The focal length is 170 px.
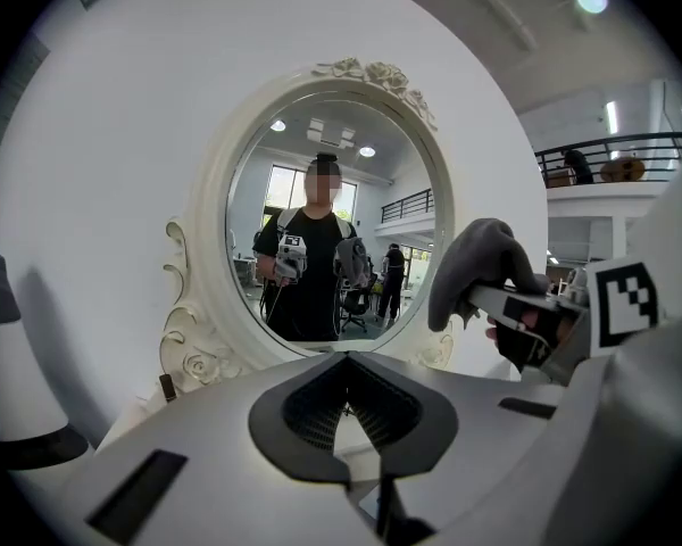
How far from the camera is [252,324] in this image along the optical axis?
0.834 ft

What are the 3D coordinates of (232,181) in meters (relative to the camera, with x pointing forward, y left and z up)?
(0.225, 0.171, 0.143)

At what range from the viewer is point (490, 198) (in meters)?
0.395

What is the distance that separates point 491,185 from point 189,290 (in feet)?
2.561

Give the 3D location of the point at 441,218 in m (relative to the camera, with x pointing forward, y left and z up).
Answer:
(0.367, -0.243, 0.131)

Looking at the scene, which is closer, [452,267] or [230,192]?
[452,267]

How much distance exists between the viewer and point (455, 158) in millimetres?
326

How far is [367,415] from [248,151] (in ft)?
1.196

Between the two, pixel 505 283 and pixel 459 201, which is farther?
pixel 459 201

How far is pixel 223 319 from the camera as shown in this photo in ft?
0.729

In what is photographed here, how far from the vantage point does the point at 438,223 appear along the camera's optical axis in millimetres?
375

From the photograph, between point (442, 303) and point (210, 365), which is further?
point (210, 365)

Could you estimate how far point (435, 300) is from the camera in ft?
0.564

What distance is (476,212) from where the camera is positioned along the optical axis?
1.220ft

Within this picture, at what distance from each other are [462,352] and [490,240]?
471 mm

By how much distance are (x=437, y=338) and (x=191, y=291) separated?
511 millimetres

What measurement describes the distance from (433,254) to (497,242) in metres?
0.285

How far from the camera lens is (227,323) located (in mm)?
225

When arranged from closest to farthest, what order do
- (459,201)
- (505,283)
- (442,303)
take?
1. (505,283)
2. (442,303)
3. (459,201)

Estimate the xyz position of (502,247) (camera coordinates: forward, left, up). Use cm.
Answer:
(11.8, -14.5, 2.3)

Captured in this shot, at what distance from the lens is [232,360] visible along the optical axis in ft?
0.785

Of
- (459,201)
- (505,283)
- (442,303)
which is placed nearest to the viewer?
(505,283)

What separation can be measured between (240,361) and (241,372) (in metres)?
0.025
